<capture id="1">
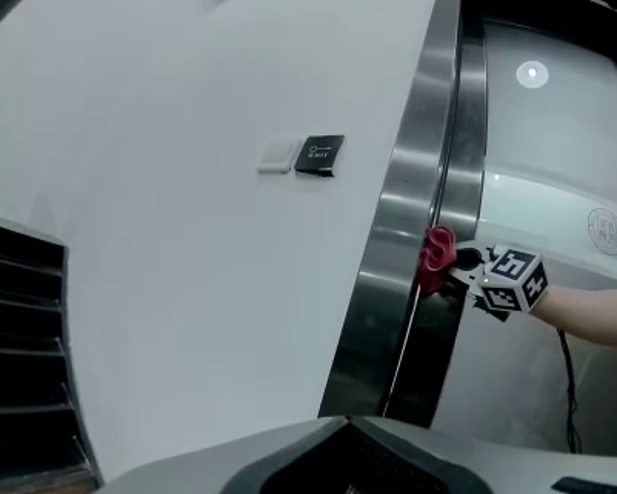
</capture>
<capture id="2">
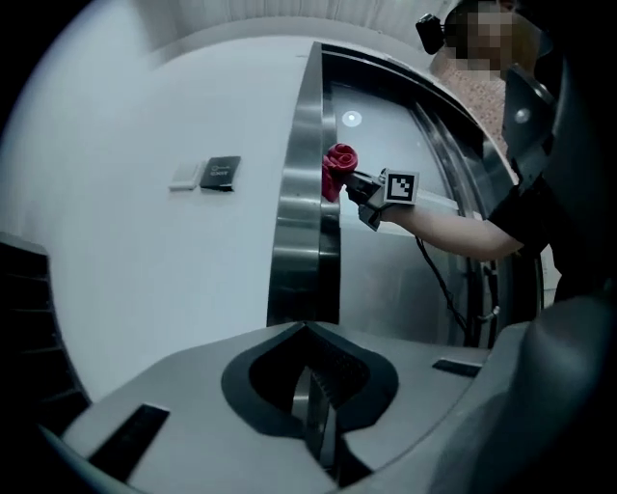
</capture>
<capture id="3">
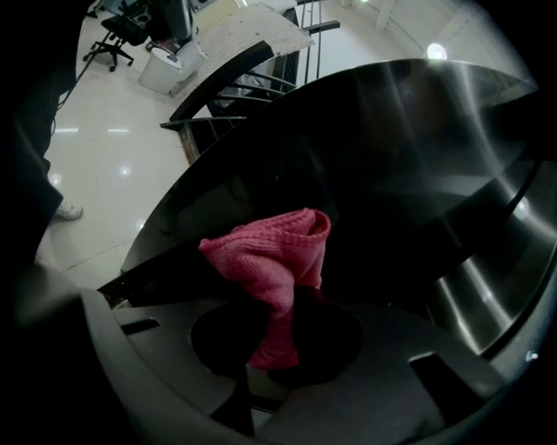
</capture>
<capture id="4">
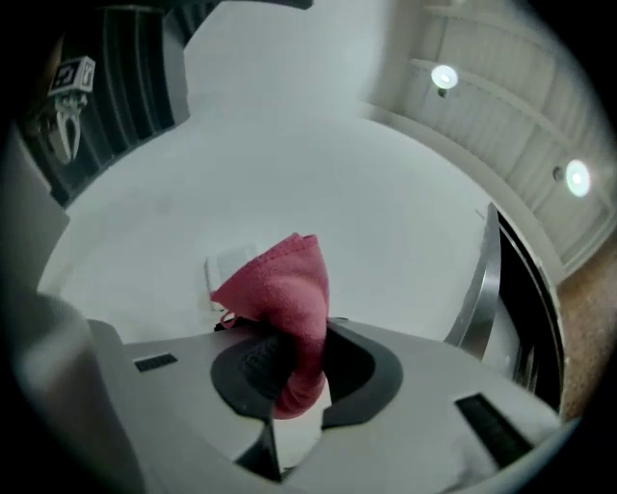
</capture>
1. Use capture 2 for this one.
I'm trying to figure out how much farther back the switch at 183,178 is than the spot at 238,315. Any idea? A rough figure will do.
2 in, approximately.
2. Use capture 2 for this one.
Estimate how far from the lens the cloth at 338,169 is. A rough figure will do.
The camera is 12 in from the cloth at 338,169.
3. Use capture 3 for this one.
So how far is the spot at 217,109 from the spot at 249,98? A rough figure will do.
37 in or so.
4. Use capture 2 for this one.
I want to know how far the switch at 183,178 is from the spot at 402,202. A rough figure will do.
I'd say 20 in.
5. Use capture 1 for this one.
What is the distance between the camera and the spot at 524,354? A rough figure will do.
Roughly 12 in.
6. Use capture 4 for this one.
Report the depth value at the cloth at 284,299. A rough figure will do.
Around 3 in.
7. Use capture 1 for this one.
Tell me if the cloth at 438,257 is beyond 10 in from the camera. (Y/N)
Y
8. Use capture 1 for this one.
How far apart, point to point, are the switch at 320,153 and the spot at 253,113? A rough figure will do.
Just about 12 in.
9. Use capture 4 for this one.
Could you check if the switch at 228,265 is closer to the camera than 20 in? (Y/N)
Y
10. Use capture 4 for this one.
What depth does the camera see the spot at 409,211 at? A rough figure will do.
12 in or so.
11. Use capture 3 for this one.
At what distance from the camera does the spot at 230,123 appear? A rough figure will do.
52 in.
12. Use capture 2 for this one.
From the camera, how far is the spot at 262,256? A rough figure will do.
I'd say 10 in.
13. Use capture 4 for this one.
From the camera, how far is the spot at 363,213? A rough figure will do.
Its depth is about 11 in.
